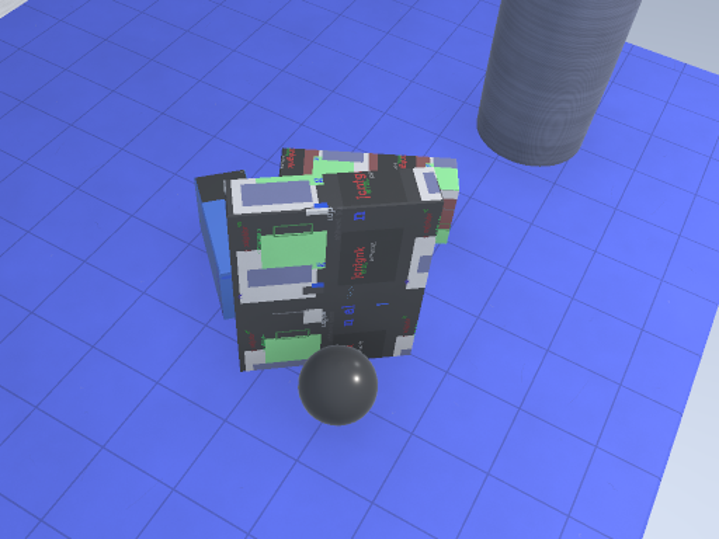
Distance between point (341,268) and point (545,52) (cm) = 21.4 cm
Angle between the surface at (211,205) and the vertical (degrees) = 89°
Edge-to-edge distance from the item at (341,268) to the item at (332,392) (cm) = 0.6 cm
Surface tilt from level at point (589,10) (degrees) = 90°
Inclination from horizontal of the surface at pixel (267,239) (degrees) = 90°
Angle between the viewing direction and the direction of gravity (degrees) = 39°
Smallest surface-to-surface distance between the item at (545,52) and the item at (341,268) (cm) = 16.6 cm
